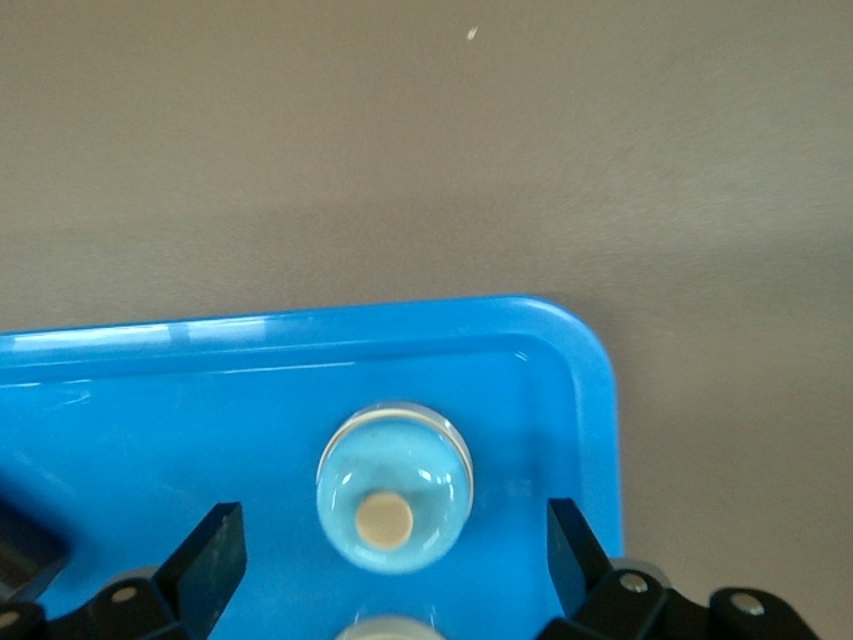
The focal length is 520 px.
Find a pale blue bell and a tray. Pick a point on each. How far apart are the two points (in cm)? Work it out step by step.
Pale blue bell: at (395, 486), depth ≈ 17.6 cm
Tray: at (585, 386), depth ≈ 18.2 cm
Offset across the image ≈ 7.5 cm
Depth offset = 18.2 - 17.6 = 0.6 cm
Straight-line distance = sqrt(offset across the image^2 + depth offset^2) = sqrt(7.5^2 + 0.6^2) = 7.5 cm
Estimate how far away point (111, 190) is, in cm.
21.8
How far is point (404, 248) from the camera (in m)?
0.214
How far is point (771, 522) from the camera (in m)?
0.214
